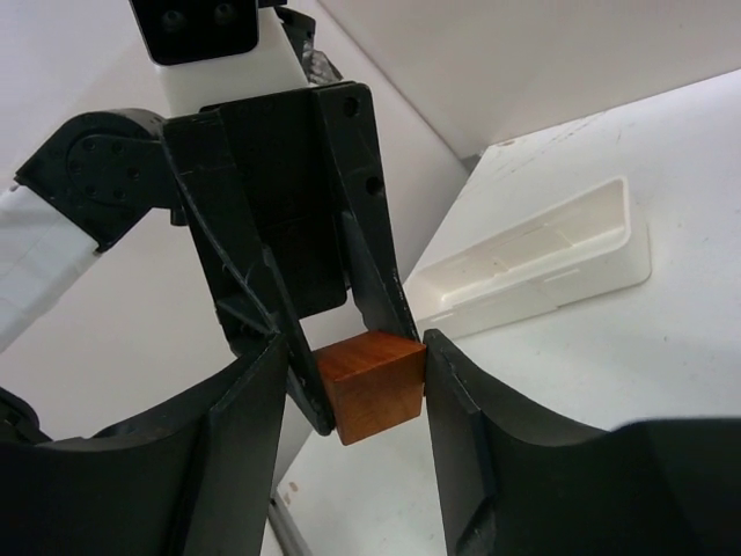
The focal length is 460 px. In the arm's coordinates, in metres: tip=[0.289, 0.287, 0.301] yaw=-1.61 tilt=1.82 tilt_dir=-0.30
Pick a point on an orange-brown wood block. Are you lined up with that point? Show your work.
Orange-brown wood block: at (372, 371)
Spot straight below the gripper: (362, 344)
Error right in the picture ≈ 0.007 m
Error up in the picture ≈ -0.021 m
Picture right, in the arm's axes = (cos(yaw), sin(yaw)) = (cos(-1.61), sin(-1.61)) = (-0.039, -0.999)
Picture up, in the arm's axes = (-sin(yaw), cos(yaw)) = (0.999, -0.039)
Move = error right · picture right + error up · picture up = 0.007 · (-0.039, -0.999) + (-0.021) · (0.999, -0.039) = (-0.021, -0.006) m
New position = tip + move = (0.289, 0.287) + (-0.021, -0.006) = (0.268, 0.281) m
Distance to move = √((-0.021)² + (-0.006)²) = 0.022 m
Lined up (within 0.02 m)? 0.022 ≥ 0.02, so no
